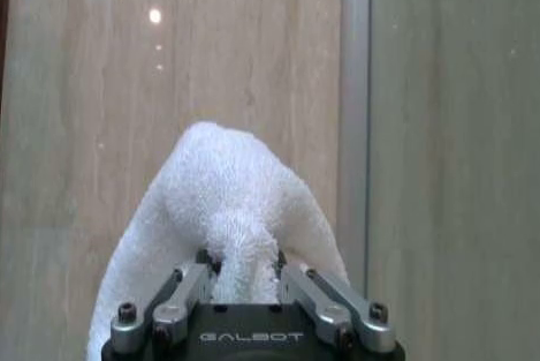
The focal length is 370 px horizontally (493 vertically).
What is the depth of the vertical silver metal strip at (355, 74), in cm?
58.1
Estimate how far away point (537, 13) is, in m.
0.65
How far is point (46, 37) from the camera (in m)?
0.54
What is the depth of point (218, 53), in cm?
57.6
